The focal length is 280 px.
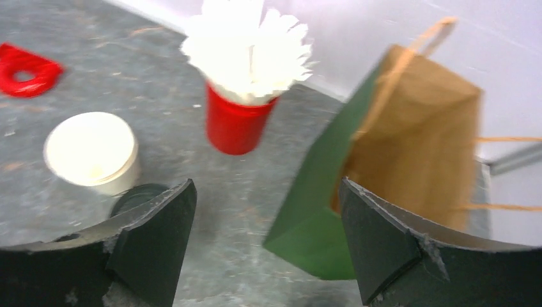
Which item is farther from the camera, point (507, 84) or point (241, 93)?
point (507, 84)

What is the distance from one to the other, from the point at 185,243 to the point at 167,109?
417 mm

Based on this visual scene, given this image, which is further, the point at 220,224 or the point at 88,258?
the point at 220,224

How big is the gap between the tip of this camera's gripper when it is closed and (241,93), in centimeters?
18.2

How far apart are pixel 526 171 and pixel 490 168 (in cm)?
7.1

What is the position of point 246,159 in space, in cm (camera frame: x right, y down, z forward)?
(-4.2, 0.9, 49.8)

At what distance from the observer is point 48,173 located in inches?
16.40

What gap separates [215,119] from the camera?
41.4 cm

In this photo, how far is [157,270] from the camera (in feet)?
0.329

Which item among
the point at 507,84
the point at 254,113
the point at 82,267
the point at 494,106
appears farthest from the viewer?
the point at 494,106

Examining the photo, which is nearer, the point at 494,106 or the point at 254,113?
the point at 254,113

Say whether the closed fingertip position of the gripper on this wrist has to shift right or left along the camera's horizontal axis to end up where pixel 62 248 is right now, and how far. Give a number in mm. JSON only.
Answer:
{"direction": "left", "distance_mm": 42}

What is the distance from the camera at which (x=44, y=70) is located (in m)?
0.461

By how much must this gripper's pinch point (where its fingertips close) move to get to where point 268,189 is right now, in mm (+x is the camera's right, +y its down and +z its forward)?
(0, 45, 336)

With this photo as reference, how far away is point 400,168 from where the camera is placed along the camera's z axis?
367 millimetres

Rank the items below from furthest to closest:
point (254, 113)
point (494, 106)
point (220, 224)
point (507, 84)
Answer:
point (494, 106), point (507, 84), point (220, 224), point (254, 113)

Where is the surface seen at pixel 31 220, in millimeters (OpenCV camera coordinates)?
(-337, 93, 387)

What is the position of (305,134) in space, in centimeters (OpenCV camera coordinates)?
(7.0, -3.9, 54.8)

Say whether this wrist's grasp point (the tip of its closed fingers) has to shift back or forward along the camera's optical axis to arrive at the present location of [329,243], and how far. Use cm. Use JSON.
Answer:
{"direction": "forward", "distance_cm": 12.9}

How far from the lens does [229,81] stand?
29.6 cm

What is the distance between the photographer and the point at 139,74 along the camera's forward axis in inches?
20.42

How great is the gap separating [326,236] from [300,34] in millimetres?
244

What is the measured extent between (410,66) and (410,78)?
1.8cm

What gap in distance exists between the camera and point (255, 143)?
0.482 meters

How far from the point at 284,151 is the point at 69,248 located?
0.470 m

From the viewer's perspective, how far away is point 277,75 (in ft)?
1.013
